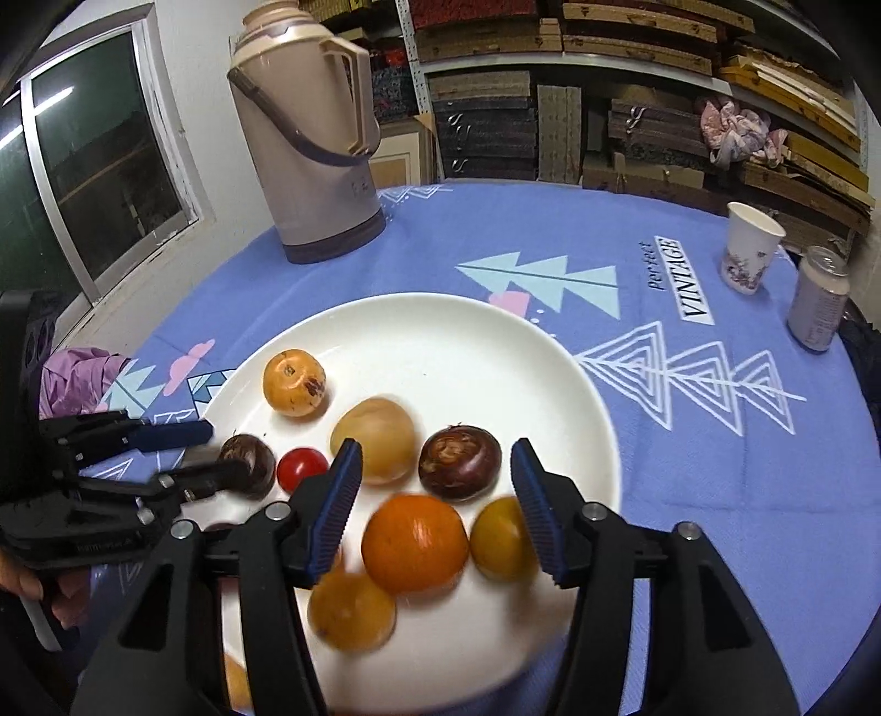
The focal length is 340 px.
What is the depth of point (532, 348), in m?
0.198
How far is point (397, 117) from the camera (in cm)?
112.3
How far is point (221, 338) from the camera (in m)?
0.329
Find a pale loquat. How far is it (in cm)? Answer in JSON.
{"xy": [375, 438], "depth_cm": 15.6}
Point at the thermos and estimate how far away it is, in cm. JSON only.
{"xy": [307, 137], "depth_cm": 28.8}
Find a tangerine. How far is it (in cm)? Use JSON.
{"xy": [413, 543], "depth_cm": 11.6}
